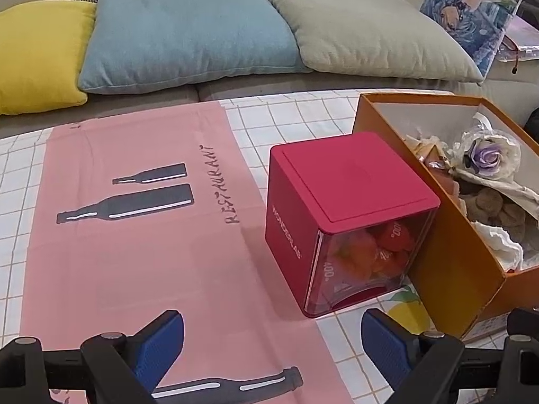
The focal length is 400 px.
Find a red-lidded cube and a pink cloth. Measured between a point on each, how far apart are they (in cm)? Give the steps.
Red-lidded cube: at (351, 214), depth ~ 29.7 cm
Pink cloth: at (95, 276), depth ~ 38.0 cm
Offset across the image ~ 25.1 cm
Depth offset = 38.0 - 29.7 = 8.3 cm
Straight-line distance = sqrt(offset across the image**2 + depth offset**2) = sqrt(25.1**2 + 8.3**2) = 26.4 cm
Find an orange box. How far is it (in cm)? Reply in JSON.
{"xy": [466, 291], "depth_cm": 31.0}
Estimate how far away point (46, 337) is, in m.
0.324
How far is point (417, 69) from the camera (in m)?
0.741
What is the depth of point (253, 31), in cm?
68.0
